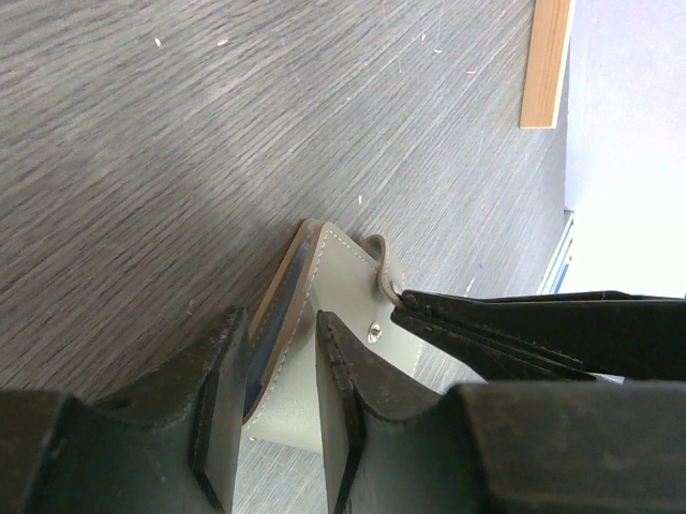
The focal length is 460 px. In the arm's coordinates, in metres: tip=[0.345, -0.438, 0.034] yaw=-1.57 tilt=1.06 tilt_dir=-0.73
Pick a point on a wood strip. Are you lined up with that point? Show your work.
Wood strip: pixel (547, 45)
Going straight down, the gripper lands at: (279, 315)
Gap right in the image ≈ 0.282 m
Gap up in the image ≈ 0.140 m
Image right, in the arm's axes = (cos(yaw), sin(yaw)) = (cos(-1.57), sin(-1.57)) = (0.001, -1.000)
Image up, in the arm's axes = (-sin(yaw), cos(yaw)) = (1.000, 0.001)
Move = gap right × image right + gap up × image up = 0.282 × (0.001, -1.000) + 0.140 × (1.000, 0.001) = (0.140, -0.282) m
New position = tip + move = (0.345, -0.438) + (0.140, -0.282) = (0.485, -0.720) m
Length of the move = √(0.140² + (-0.282)²) = 0.315 m
Lined up (within 0.02 m)? 0.315 ≥ 0.02, so no
